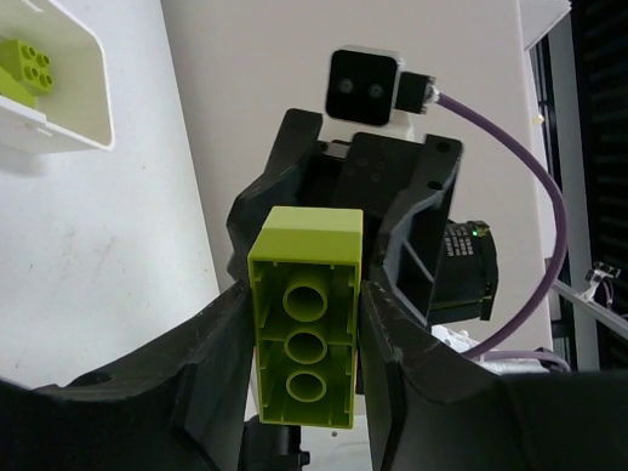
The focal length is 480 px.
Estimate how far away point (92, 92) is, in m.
0.380
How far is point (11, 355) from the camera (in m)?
0.320
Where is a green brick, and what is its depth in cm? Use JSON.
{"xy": [307, 251], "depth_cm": 13.6}
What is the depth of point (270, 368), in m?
0.150
